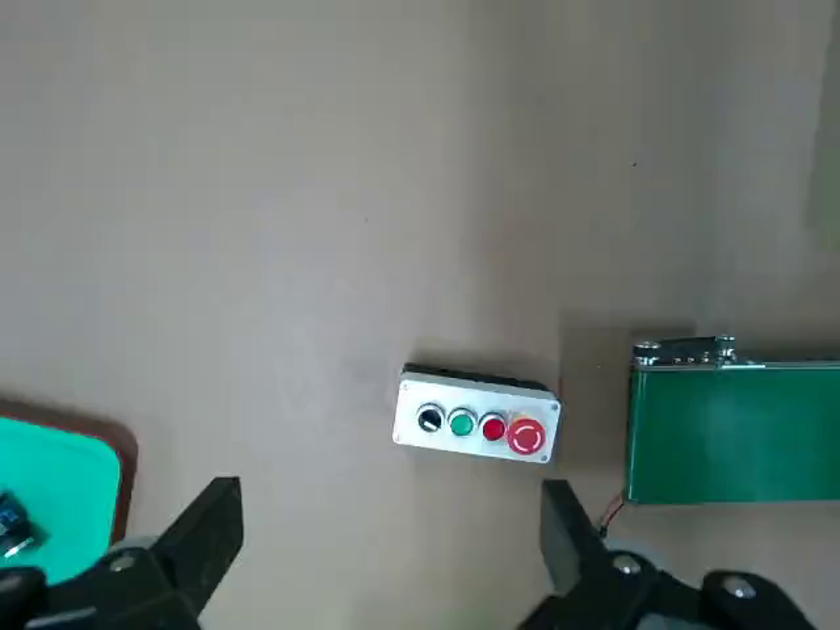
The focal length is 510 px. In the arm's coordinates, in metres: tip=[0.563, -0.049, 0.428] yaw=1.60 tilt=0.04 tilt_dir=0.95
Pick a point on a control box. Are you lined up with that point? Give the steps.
Control box: pixel (475, 423)
Where the gripper would land: (410, 311)
Error right in the image: about 0.068 m
Error up in the image: about -0.108 m
Image right, in the arm's axes = (cos(yaw), sin(yaw)) = (cos(1.60), sin(1.60)) = (-0.029, 1.000)
Image up, in the arm's axes = (-sin(yaw), cos(yaw)) = (-1.000, -0.029)
Move = error right * image right + error up * image up = 0.068 * (-0.029, 1.000) + (-0.108) * (-1.000, -0.029) = (0.106, 0.071) m
Target = tip + move = (0.563, -0.049) + (0.106, 0.071) = (0.669, 0.022) m
Length of the move = sqrt(0.106^2 + 0.071^2) = 0.128 m
Lined up (within 0.02 m)? 0.128 >= 0.02, so no
